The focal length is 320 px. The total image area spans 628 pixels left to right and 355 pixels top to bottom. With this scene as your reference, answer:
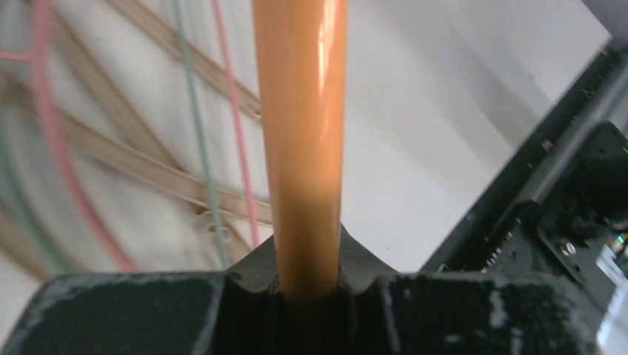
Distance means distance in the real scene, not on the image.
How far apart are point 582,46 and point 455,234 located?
34.0 centimetres

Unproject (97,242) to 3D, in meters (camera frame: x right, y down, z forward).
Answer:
(-0.134, 0.040, 0.194)

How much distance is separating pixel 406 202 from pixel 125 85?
23.5 cm

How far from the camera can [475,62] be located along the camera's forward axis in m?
0.34

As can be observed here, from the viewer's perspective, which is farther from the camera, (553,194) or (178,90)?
(553,194)

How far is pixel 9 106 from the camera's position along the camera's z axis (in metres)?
0.19

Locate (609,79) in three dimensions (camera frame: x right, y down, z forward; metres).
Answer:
(0.398, -0.135, 0.428)

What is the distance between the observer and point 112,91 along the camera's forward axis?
22.2 centimetres

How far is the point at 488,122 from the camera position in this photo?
0.32m

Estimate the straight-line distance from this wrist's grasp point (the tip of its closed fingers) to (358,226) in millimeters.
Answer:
110

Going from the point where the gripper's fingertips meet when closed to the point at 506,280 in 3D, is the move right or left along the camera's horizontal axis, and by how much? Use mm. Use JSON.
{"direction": "right", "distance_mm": 22}

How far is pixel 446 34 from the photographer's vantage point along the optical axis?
1.115ft

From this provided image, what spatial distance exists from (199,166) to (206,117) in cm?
3.9

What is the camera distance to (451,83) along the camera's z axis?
0.32 meters

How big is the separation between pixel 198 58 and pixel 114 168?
0.10 meters

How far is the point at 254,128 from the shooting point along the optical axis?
0.25m

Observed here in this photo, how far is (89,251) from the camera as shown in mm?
192

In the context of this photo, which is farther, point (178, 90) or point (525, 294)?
point (178, 90)

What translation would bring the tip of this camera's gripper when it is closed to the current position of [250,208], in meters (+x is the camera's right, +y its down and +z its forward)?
(-0.044, 0.003, 0.075)

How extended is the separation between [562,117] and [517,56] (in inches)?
3.70

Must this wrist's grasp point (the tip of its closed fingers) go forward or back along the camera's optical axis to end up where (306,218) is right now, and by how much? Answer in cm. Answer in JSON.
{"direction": "back", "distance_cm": 8.9}

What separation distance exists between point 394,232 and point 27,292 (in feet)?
0.80

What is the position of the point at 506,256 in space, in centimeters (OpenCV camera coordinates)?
(17.0, 6.9, 28.1)

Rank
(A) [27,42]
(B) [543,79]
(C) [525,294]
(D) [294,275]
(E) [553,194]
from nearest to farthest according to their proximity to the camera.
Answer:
(C) [525,294], (D) [294,275], (A) [27,42], (E) [553,194], (B) [543,79]

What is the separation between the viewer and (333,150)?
0.06m

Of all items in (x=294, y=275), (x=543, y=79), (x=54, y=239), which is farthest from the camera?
(x=543, y=79)

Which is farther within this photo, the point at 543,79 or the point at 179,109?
the point at 543,79
